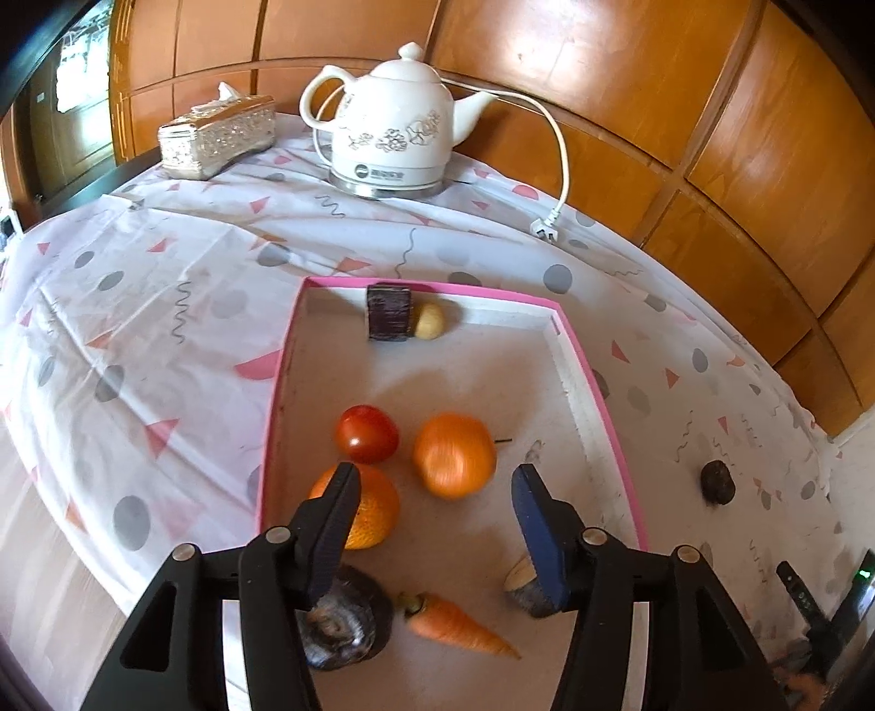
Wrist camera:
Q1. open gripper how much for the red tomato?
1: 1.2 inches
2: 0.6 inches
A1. 1: 1.2 inches

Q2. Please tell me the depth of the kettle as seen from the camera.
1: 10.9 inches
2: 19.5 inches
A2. 1: 10.9 inches

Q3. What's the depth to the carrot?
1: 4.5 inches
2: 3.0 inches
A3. 1: 4.5 inches

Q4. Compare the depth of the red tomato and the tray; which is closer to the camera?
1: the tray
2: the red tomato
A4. 2: the red tomato

